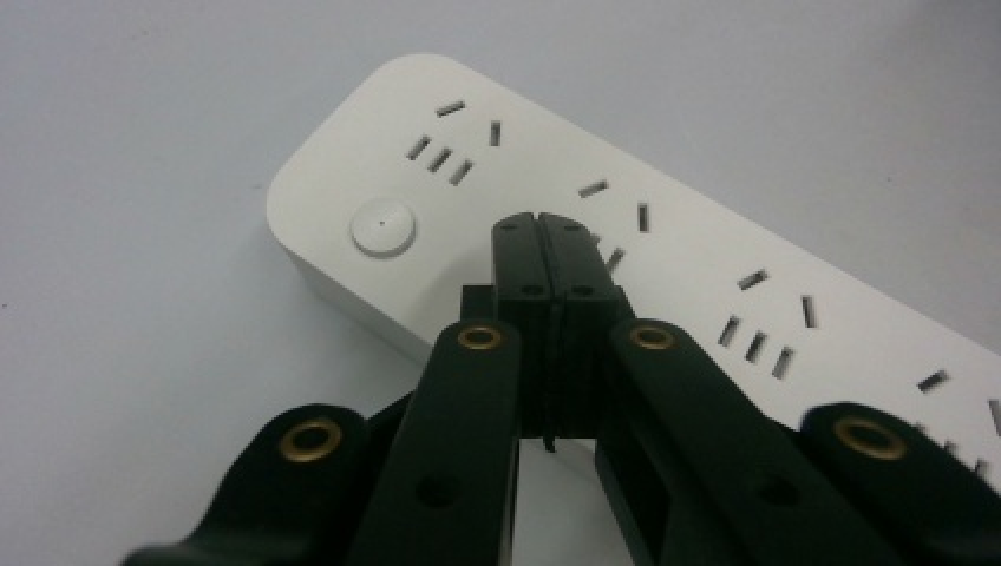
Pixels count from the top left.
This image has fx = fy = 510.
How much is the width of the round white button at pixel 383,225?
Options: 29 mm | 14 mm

14 mm

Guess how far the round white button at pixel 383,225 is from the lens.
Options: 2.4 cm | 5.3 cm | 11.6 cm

11.6 cm

